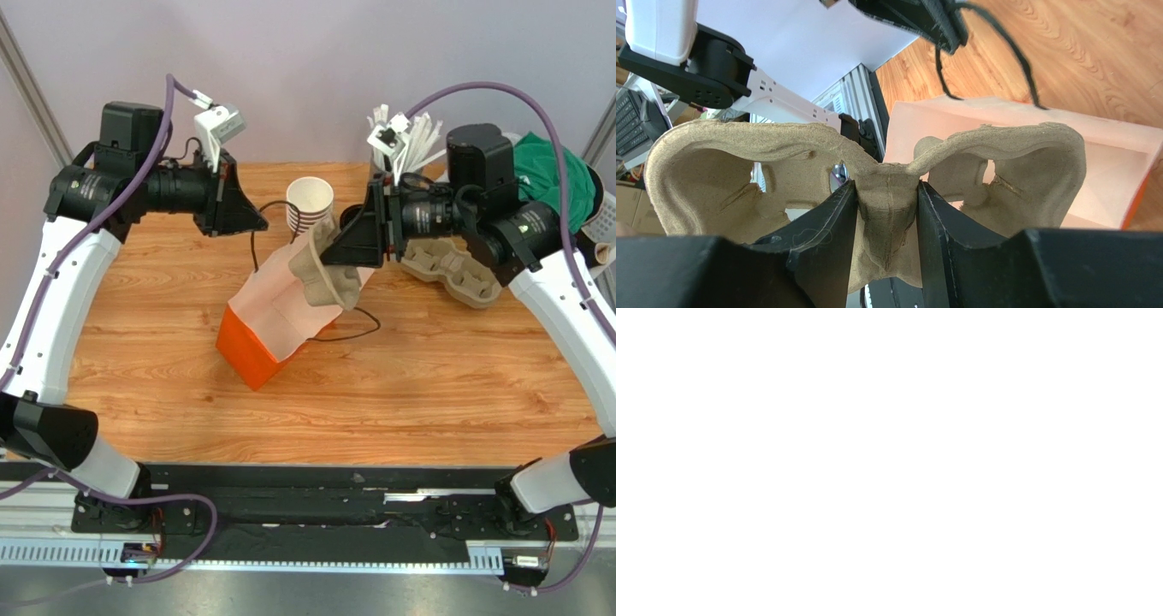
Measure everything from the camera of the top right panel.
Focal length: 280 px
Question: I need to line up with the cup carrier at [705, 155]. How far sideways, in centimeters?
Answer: left: 8.2 centimeters

